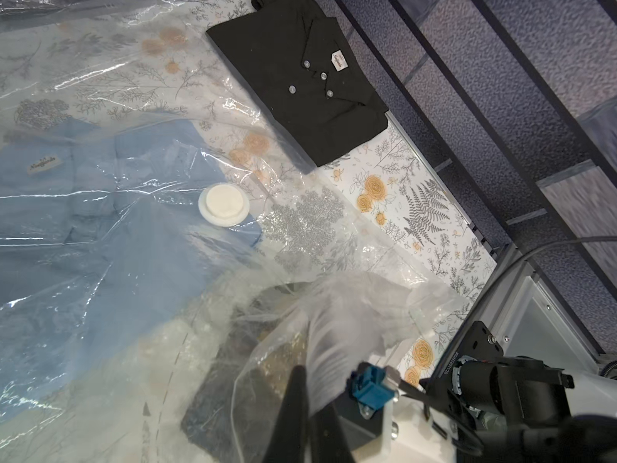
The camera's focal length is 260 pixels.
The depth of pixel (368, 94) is 49.9 cm.
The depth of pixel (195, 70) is 39.5 cm.
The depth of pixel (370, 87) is 50.3 cm.
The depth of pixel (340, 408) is 12.1 cm.
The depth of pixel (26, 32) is 31.8 cm.
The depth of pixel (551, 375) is 28.4 cm.
